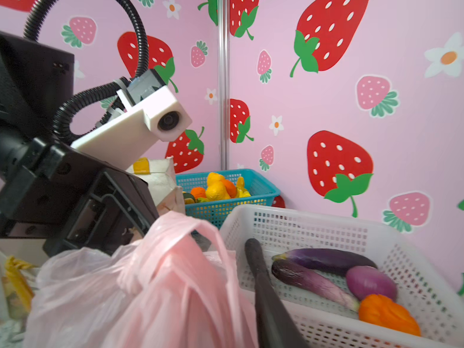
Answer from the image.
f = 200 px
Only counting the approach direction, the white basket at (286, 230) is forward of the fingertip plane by 31.7 centimetres.
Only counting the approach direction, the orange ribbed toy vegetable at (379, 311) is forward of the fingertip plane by 11.1 centimetres.
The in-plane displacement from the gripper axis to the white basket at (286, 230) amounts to 16.2 centimetres to the right and 25.3 centimetres down.
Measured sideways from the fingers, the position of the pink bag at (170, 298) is 1.7 centimetres to the left.
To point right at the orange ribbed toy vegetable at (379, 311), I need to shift 23.2 centimetres to the right and 21.4 centimetres down.
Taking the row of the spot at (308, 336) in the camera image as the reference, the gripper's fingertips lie above it.
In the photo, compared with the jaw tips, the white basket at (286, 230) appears higher.
